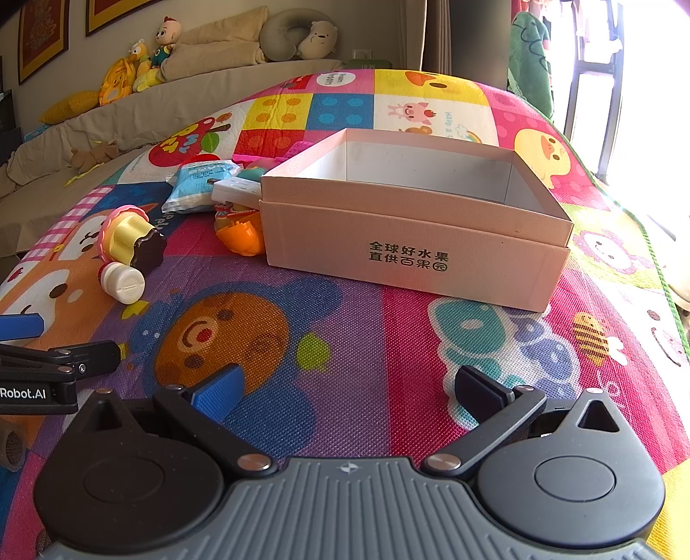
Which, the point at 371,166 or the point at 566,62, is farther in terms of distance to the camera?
the point at 566,62

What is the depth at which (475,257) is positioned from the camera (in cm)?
18.0

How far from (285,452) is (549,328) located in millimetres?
168

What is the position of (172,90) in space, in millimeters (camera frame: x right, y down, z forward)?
(-737, -840, 999)

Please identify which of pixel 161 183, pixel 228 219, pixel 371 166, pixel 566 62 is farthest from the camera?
pixel 566 62

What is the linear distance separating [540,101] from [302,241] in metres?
1.47

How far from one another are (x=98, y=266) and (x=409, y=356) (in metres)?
0.28

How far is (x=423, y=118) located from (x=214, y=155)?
316 millimetres

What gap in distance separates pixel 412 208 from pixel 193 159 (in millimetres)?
361

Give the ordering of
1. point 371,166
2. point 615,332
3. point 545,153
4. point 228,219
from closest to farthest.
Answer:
point 615,332, point 228,219, point 371,166, point 545,153

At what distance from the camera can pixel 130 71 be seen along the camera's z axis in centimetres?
103.7

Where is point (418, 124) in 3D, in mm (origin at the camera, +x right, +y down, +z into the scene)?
(106, -254, 435)

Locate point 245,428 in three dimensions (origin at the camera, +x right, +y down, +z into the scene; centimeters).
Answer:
(-4.6, 6.1, 13.0)

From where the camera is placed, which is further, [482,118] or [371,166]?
[482,118]

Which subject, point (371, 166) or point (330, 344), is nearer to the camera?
point (330, 344)

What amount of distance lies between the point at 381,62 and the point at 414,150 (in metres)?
0.87

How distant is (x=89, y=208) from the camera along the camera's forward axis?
1.112 ft

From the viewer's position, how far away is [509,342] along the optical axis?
0.551 feet

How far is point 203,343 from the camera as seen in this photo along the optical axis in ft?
0.55

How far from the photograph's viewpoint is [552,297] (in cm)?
19.8

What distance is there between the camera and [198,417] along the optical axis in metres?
0.07

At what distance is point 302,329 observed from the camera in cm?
17.9

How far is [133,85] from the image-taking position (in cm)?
102.8
